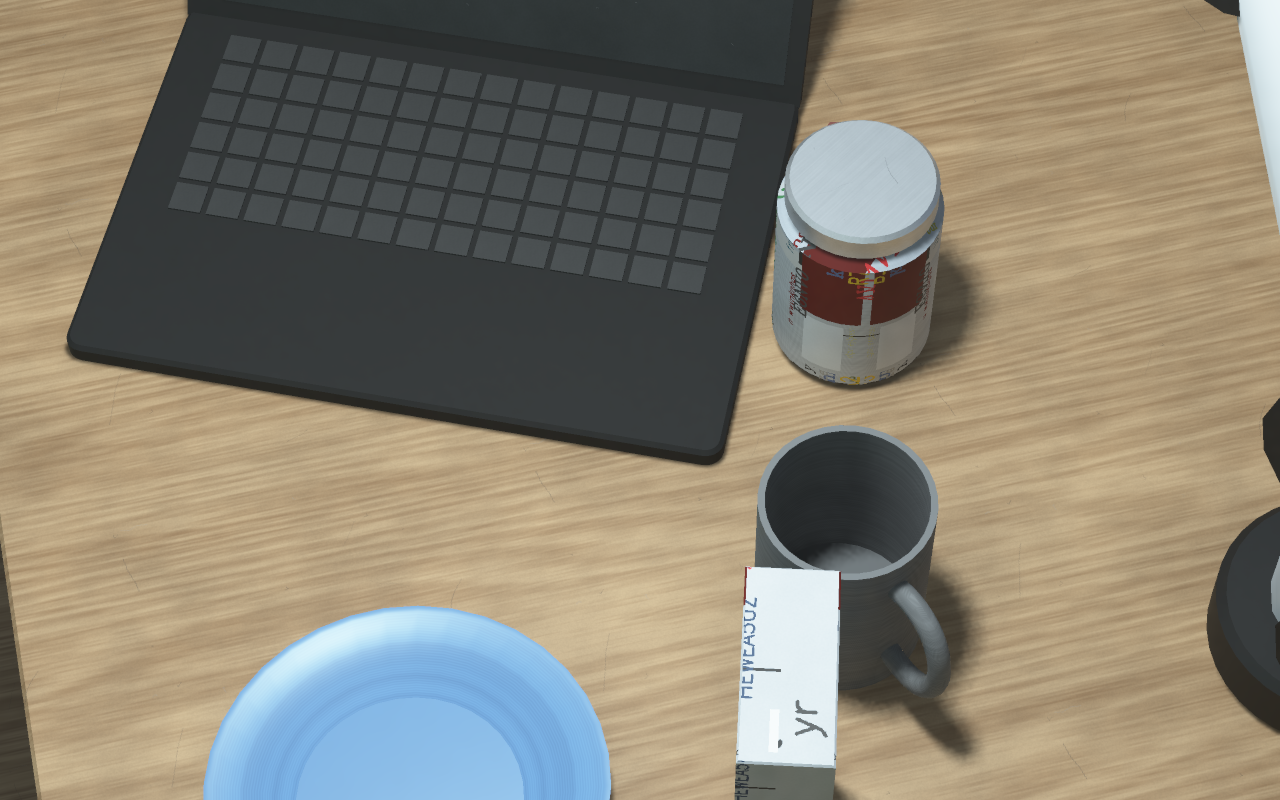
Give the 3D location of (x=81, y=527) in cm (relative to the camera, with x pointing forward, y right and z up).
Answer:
(132.9, -25.5, -5.8)

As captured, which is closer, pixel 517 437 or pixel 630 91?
pixel 517 437

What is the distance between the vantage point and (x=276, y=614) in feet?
4.277

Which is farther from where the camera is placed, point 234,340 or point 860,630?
point 234,340

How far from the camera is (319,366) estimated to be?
136.2 cm

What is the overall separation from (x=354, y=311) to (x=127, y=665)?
204 mm

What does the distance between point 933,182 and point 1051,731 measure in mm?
246

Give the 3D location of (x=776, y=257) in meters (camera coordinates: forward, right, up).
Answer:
(1.329, 0.062, 0.065)

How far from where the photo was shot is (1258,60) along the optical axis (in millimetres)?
977

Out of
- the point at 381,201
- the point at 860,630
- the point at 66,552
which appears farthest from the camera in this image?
the point at 381,201

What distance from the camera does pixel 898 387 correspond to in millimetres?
1366

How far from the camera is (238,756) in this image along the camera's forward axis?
49.15 inches

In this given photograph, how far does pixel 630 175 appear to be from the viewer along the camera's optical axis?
1420 millimetres

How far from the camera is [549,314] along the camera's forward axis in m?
1.376

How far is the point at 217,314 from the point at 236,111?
0.123 metres

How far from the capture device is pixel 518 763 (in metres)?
1.257

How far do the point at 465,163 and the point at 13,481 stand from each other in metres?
0.268

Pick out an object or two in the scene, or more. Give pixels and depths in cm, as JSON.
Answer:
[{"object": "jar", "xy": [856, 252], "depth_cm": 127.8}, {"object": "laptop", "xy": [461, 210], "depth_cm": 140.9}]
